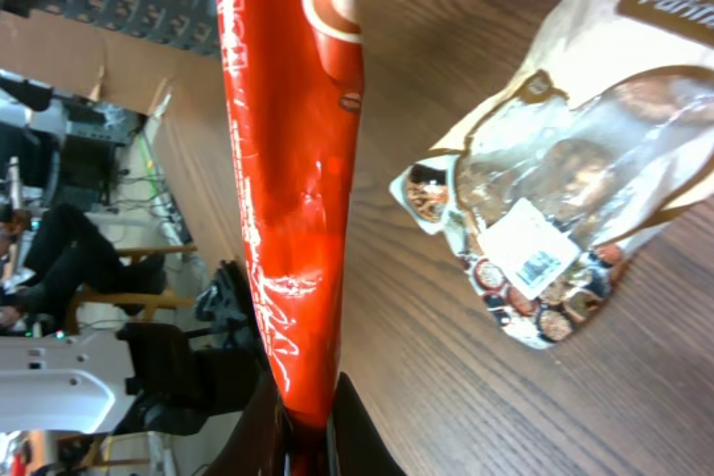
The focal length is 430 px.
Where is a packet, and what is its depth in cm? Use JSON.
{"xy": [587, 154], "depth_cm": 23.4}
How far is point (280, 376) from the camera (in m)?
0.074
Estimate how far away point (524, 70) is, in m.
0.278
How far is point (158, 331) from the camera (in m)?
0.371
